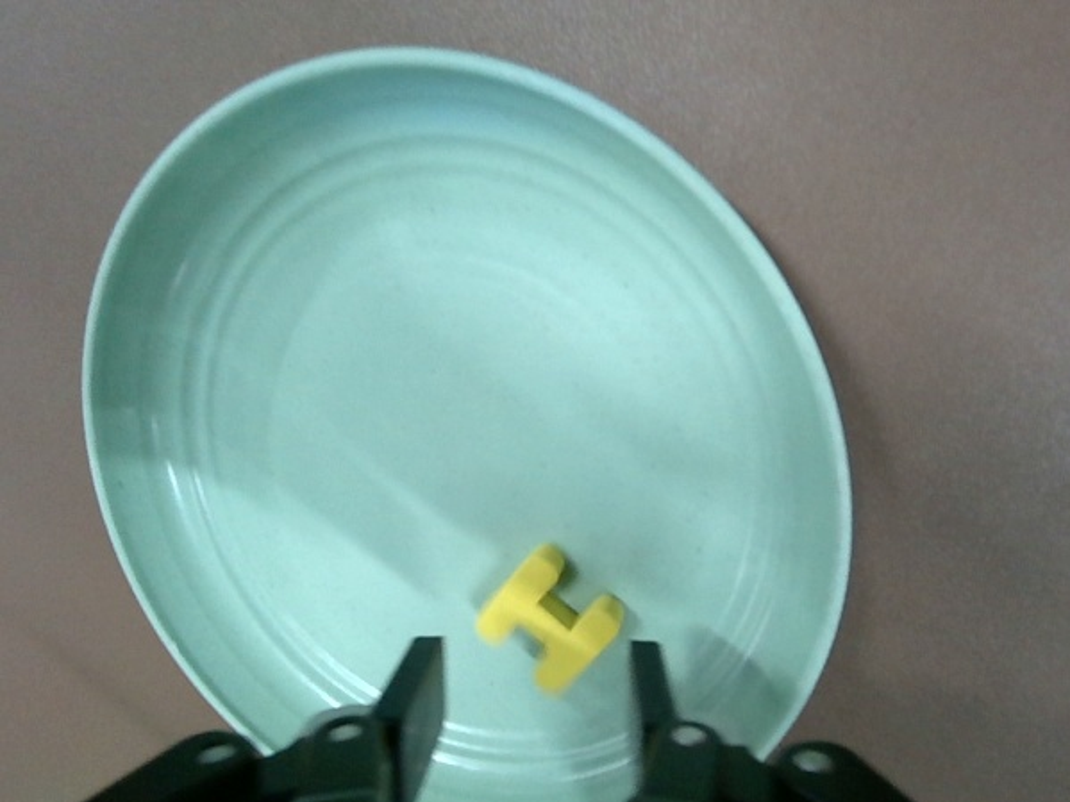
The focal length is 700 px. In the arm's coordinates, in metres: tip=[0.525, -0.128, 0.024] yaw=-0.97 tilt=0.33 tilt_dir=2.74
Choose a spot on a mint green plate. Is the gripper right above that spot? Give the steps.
Mint green plate: at (426, 322)
Spot straight below the gripper: (556, 656)
Offset right in the picture ≈ -0.035 m
Offset up in the picture ≈ 0.086 m
Picture right, in the arm's axes = (cos(yaw), sin(yaw)) = (cos(-0.97), sin(-0.97)) = (0.565, -0.825)
Picture up, in the arm's axes = (-sin(yaw), cos(yaw)) = (0.825, 0.565)
Move = offset right × picture right + offset up × picture up = -0.035 × (0.565, -0.825) + 0.086 × (0.825, 0.565) = (0.051, 0.077) m
Goal = tip + move = (0.525, -0.128) + (0.051, 0.077) = (0.576, -0.051) m
Distance to move = √(0.051² + 0.077²) = 0.092 m
Lined up (within 0.02 m)? 0.092 ≥ 0.02, so no
